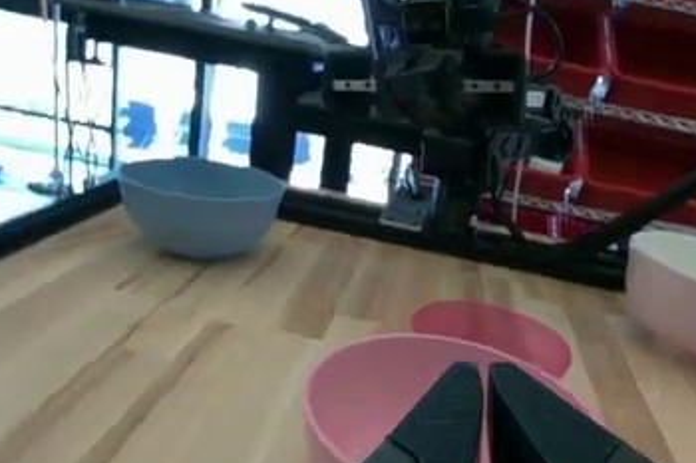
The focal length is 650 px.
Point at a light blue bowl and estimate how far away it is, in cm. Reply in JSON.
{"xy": [199, 203], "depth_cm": 55.2}
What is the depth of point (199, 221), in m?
0.56
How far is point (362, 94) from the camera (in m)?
0.62
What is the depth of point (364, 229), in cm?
76.4
